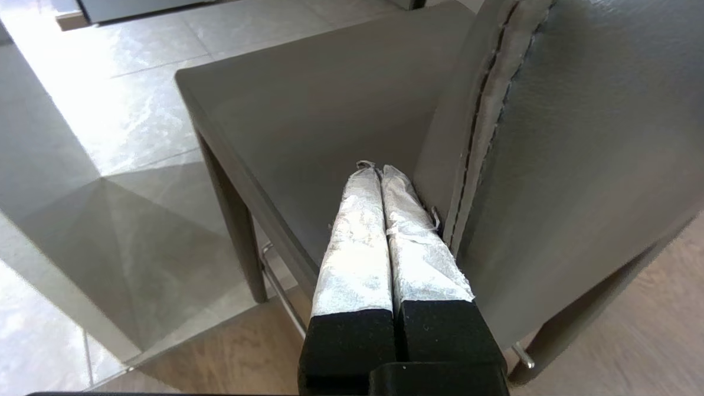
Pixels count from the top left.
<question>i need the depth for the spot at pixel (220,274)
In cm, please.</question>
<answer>~92.2 cm</answer>
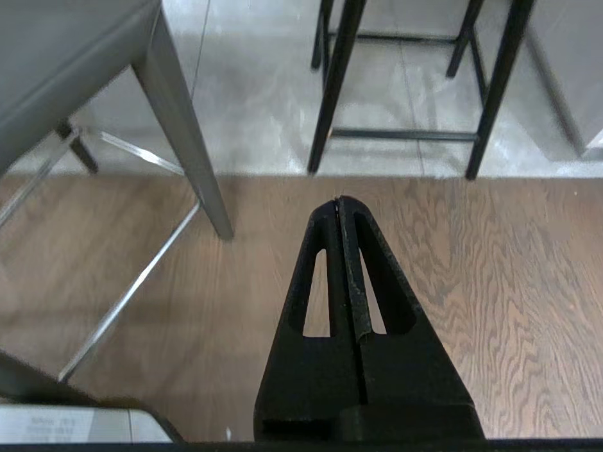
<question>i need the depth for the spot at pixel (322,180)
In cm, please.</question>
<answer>~101.5 cm</answer>
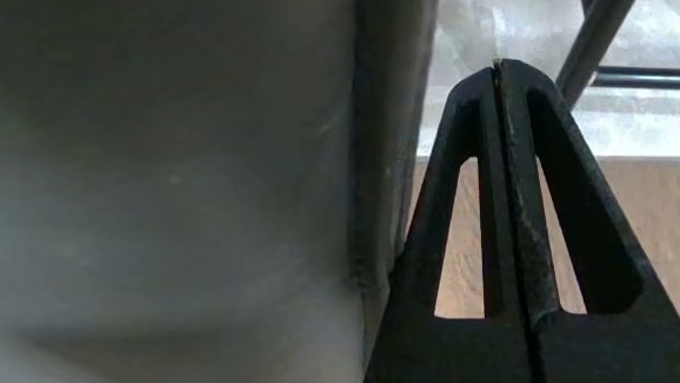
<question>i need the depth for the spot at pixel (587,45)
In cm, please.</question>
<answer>~68.9 cm</answer>
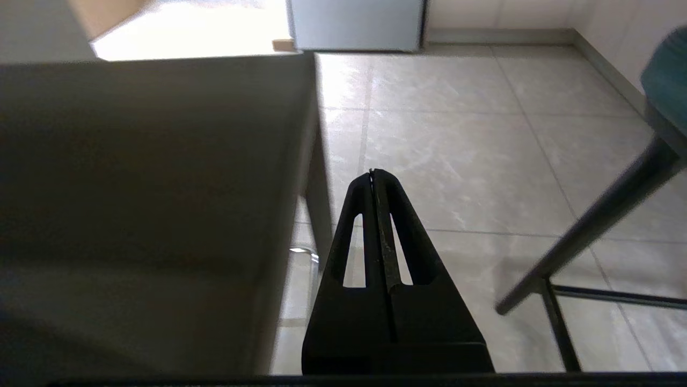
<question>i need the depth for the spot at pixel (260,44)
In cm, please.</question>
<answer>~189.0 cm</answer>
